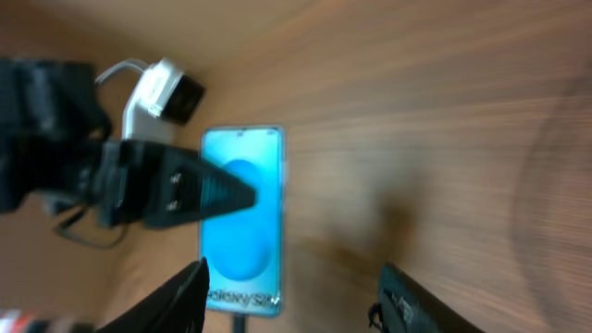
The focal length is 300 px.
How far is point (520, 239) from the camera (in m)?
0.19
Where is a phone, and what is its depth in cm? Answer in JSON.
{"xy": [241, 235], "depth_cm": 22.7}
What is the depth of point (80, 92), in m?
0.24
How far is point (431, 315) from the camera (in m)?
0.06
